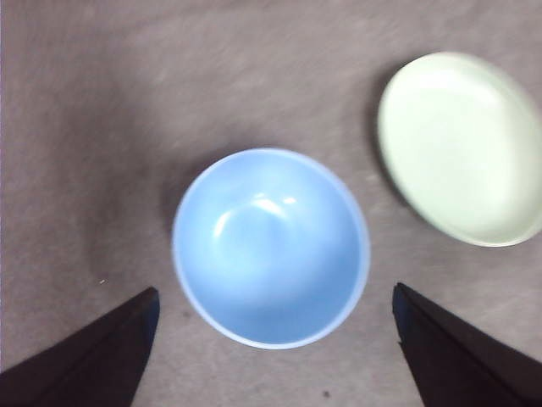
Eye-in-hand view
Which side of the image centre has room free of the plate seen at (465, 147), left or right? Left.
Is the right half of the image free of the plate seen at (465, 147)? No.
